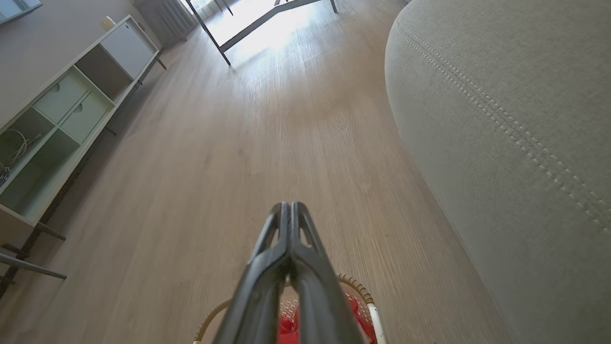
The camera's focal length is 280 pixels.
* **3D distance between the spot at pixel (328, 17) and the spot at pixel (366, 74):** 65.7 cm.
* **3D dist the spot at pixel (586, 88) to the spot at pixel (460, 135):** 10.8 cm.
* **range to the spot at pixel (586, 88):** 19.2 cm.
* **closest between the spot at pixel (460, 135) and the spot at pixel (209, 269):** The spot at pixel (460, 135).
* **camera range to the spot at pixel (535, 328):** 25.4 cm.
